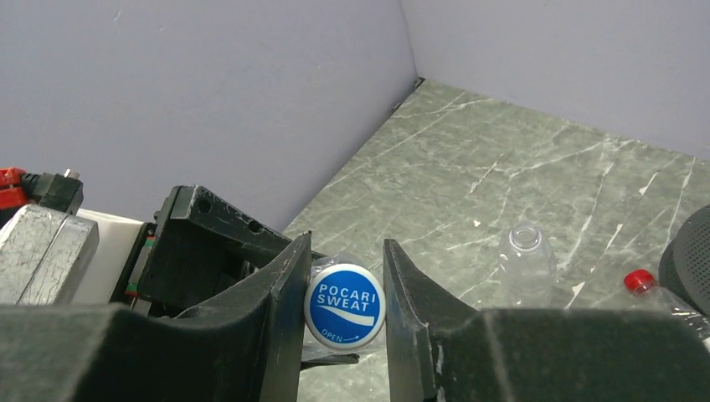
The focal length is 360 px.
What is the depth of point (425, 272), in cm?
60.7
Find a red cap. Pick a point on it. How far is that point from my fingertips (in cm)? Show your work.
Where the fingertips would meet: at (347, 245), depth ≈ 14.9 cm
Red cap: at (640, 278), depth ≈ 46.8 cm
Forward = object depth - fingertip depth = 46.8 - 14.9 = 31.9 cm
Right of the fingertips ≈ 36.9 cm
Down from the fingertips ≈ 8.4 cm
Distance = √(forward² + right² + down²) = √(31.9² + 36.9² + 8.4²) = 49.5 cm
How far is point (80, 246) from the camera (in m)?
0.14
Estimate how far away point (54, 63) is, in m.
0.44
